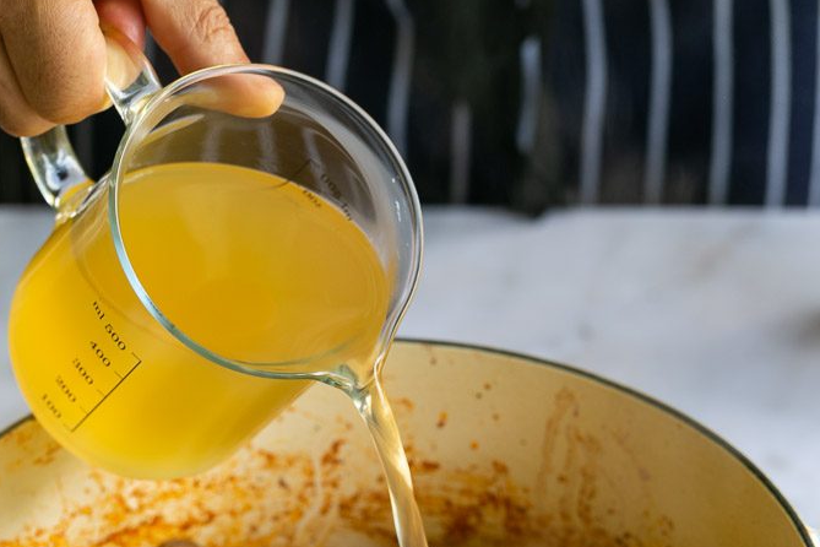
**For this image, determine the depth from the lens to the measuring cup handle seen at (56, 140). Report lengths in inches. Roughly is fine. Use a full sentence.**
Along the camera's viewing axis, the measuring cup handle seen at (56, 140) is 24 inches out.

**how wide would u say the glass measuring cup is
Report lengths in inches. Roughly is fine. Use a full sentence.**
The real-world width of the glass measuring cup is close to 4 inches.

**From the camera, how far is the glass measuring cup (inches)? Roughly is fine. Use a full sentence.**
The camera sees the glass measuring cup at a depth of 23 inches.

